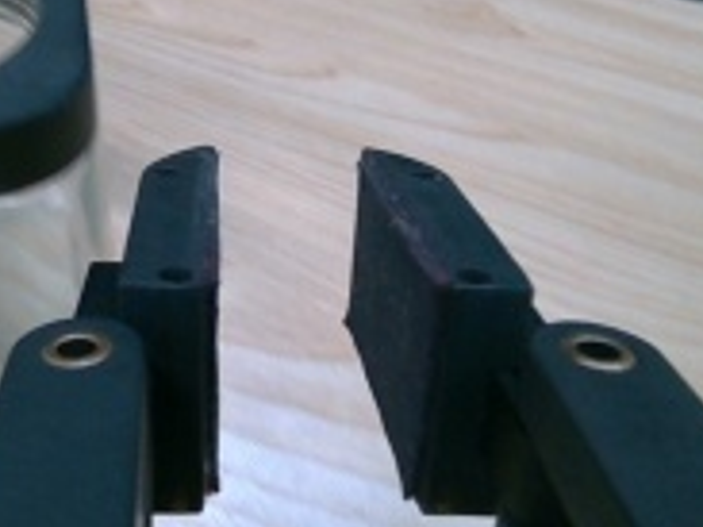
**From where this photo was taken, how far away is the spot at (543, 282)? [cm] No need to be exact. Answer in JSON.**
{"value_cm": 22}

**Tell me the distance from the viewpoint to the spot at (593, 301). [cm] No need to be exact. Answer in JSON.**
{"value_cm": 22}

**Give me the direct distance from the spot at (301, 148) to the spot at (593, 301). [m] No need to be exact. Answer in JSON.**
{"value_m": 0.09}

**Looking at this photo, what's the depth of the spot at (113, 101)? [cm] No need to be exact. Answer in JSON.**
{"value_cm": 26}

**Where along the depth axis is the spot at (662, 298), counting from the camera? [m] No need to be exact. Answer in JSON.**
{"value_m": 0.23}

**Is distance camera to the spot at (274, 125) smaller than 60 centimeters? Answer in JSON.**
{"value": true}

